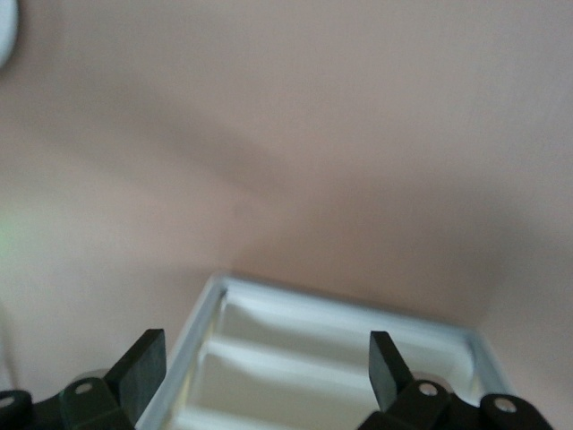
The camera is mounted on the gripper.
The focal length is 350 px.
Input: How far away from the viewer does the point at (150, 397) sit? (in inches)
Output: 5.3 in.
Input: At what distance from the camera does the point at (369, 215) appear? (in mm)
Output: 320 mm.
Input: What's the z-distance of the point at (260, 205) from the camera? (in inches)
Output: 13.0 in.
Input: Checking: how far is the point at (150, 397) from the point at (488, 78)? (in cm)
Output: 29.5 cm.
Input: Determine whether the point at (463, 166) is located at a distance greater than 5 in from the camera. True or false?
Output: True.
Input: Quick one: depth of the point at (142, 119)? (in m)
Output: 0.309 m.
